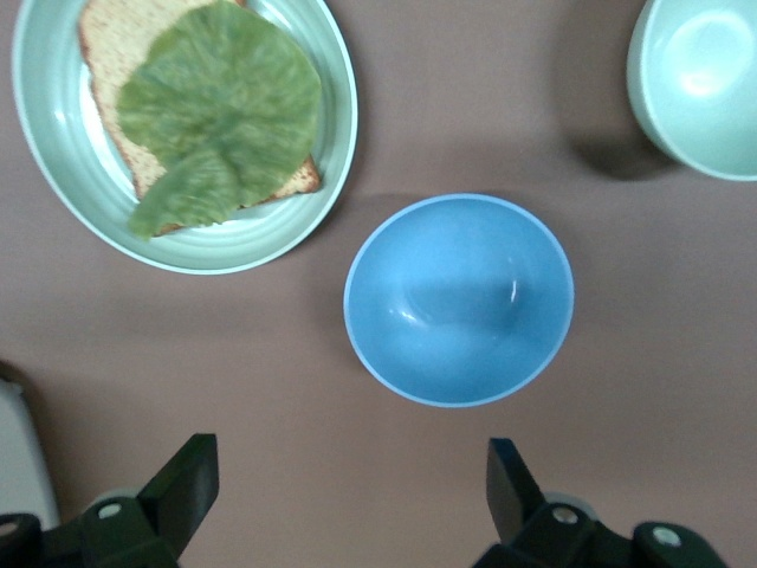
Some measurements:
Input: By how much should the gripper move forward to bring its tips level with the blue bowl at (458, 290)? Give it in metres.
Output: 0.162 metres
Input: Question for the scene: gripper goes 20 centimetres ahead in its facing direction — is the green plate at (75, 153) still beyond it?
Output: no
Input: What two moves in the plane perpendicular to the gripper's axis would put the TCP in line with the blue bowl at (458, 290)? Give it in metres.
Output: right 0.063 metres and up 0.047 metres
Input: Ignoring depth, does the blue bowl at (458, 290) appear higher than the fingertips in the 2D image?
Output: yes
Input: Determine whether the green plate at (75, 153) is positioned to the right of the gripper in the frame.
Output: no
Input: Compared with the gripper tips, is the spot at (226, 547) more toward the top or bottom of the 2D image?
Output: bottom
